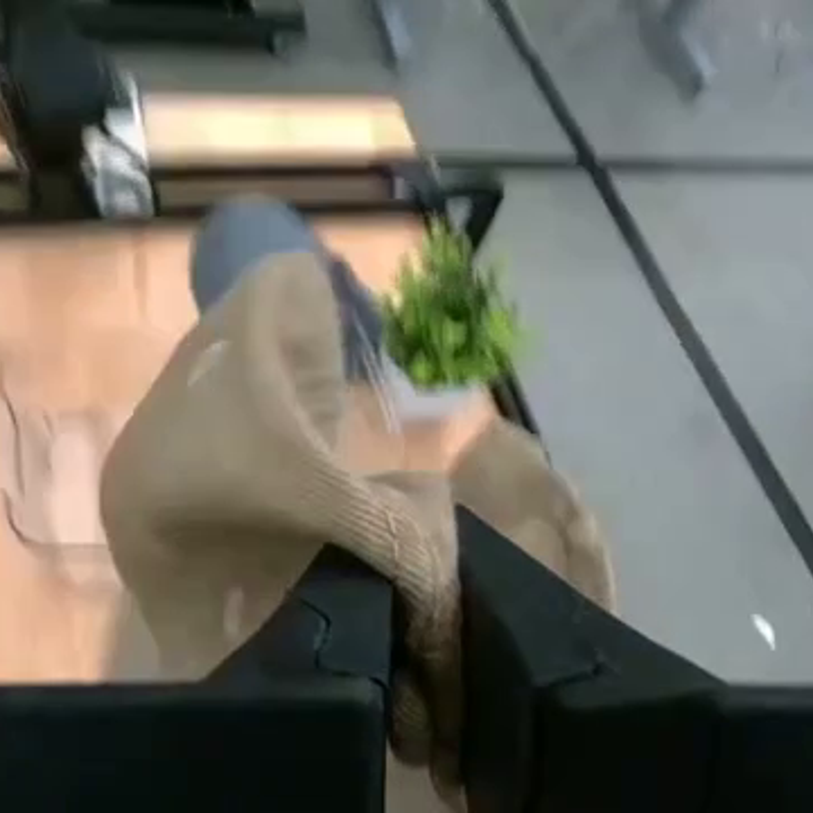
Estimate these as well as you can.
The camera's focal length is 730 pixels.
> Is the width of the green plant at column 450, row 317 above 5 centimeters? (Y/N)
Y.
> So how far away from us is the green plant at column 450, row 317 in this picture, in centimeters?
53.2 centimeters.
